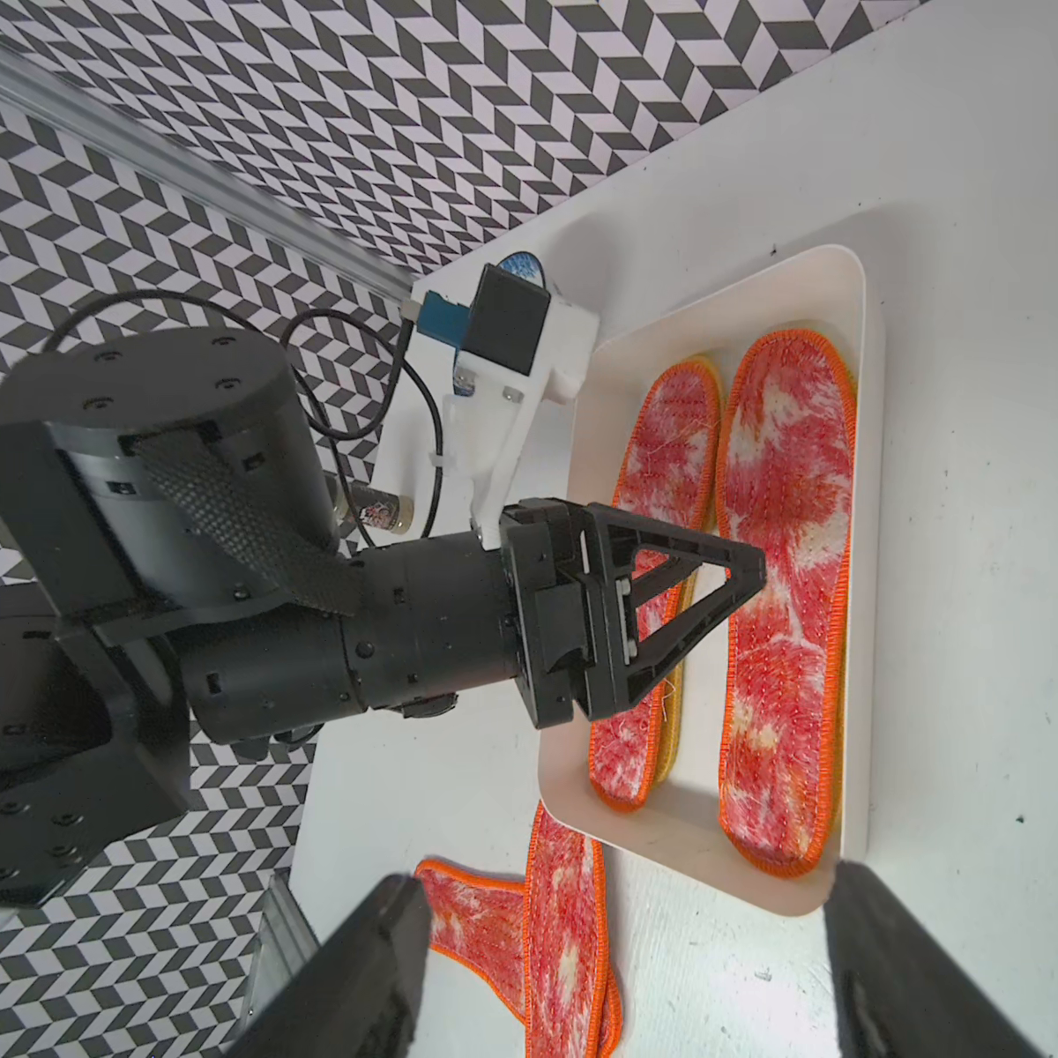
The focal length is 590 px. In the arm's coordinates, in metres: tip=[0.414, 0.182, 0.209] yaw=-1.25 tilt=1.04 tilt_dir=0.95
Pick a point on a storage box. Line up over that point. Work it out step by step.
Storage box: pixel (808, 292)
Spot straight below the gripper: (946, 813)
Gap right in the image ~ -0.020 m
Gap up in the image ~ 0.226 m
Image right, in the arm's axes = (cos(yaw), sin(yaw)) = (cos(-1.25), sin(-1.25)) = (0.315, -0.949)
Image up, in the arm's axes = (-sin(yaw), cos(yaw)) = (0.949, 0.315)
Move = gap right * image right + gap up * image up = -0.020 * (0.315, -0.949) + 0.226 * (0.949, 0.315) = (0.208, 0.090) m
New position = tip + move = (0.414, 0.182) + (0.208, 0.090) = (0.622, 0.272) m
Length of the move = sqrt(0.208**2 + 0.090**2) = 0.227 m
Lined up before the move (within 0.02 m)? 0.227 >= 0.02, so no
